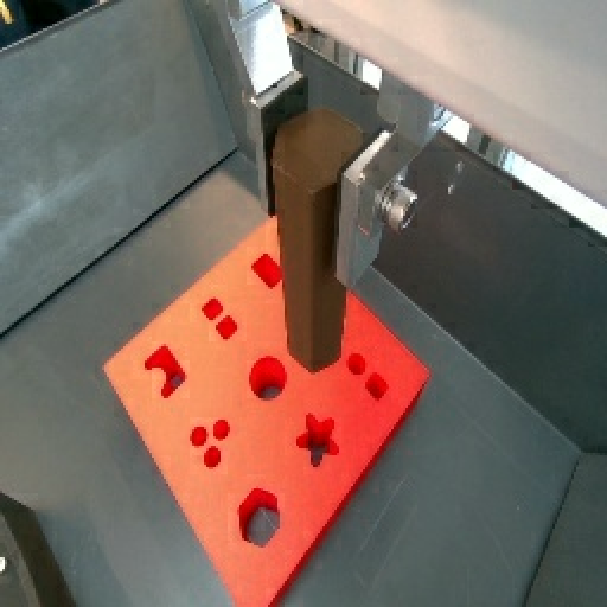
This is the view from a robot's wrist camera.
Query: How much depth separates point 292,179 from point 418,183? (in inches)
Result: 9.6 in
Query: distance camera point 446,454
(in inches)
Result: 14.7 in
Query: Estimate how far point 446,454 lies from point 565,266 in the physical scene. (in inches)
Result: 6.7 in
